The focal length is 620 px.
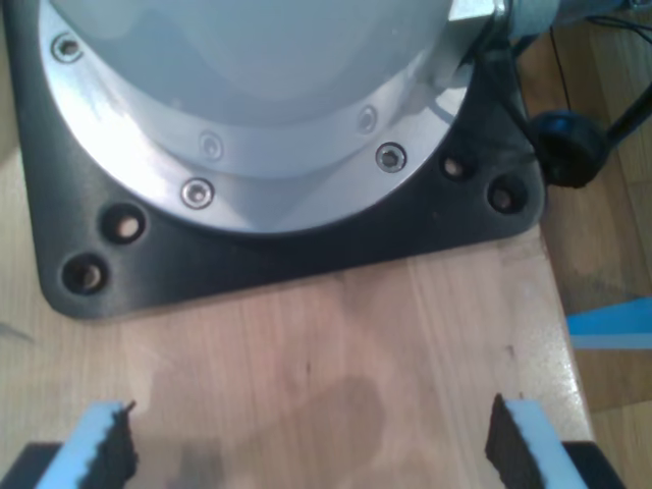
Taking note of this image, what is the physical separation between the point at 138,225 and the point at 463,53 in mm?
103

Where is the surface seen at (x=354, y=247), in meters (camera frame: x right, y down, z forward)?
(0.008, -0.001, 0.183)

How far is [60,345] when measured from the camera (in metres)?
0.177

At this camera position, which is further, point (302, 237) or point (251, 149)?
point (302, 237)

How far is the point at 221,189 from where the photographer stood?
17.1 cm

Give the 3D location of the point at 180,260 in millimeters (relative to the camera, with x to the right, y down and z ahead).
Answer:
(-42, 3, 178)

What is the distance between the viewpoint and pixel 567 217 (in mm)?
1045

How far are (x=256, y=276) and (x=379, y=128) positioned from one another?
0.054m

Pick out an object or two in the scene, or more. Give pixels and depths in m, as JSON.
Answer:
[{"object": "bare wood counter", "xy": [335, 335], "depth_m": 0.183}]

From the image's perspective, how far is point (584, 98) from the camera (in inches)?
42.95

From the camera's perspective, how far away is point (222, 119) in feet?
0.442

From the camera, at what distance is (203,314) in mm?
181

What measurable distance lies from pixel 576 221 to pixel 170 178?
3.243 ft

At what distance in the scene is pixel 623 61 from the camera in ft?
3.621

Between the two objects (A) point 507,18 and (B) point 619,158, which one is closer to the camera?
(A) point 507,18

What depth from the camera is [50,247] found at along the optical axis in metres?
0.176

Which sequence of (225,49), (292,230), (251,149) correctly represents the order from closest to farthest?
(225,49) < (251,149) < (292,230)
